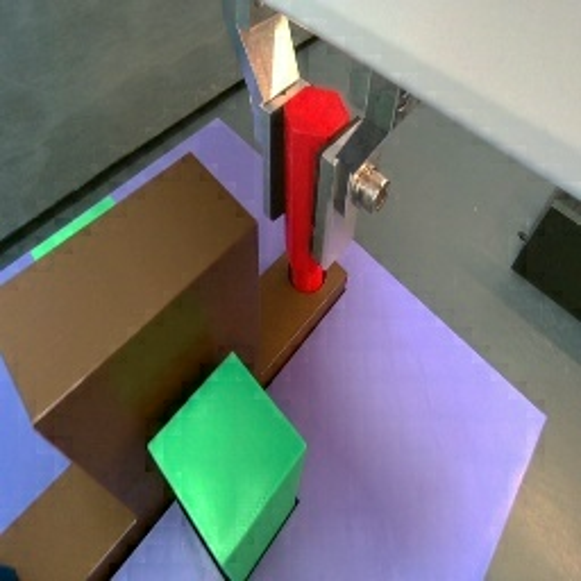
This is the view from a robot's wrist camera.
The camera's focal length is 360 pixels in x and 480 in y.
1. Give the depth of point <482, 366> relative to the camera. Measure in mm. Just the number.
168
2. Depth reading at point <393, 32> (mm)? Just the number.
67
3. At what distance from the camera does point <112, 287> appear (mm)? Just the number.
82
